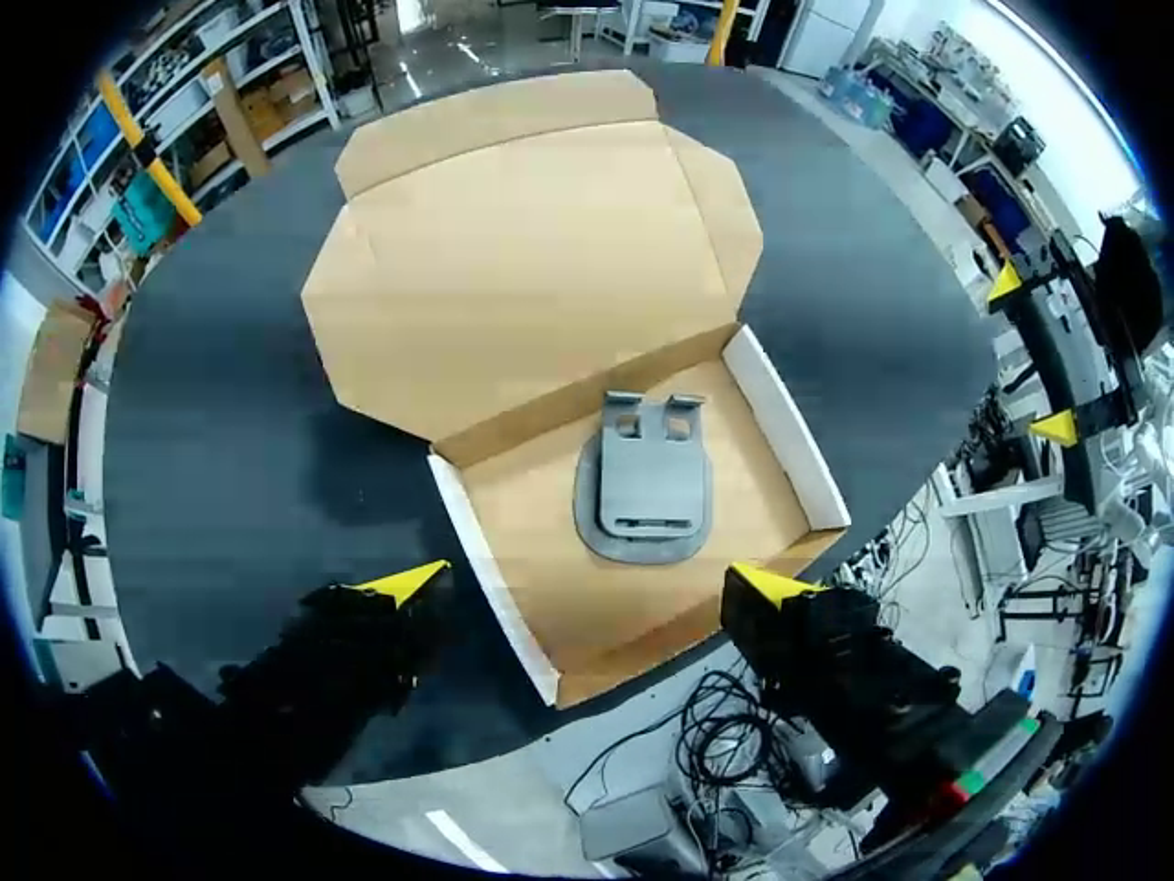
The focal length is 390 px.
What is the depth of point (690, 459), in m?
0.210
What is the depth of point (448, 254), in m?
0.167
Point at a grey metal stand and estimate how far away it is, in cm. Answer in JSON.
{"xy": [642, 485], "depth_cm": 20.5}
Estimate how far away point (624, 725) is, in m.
0.722
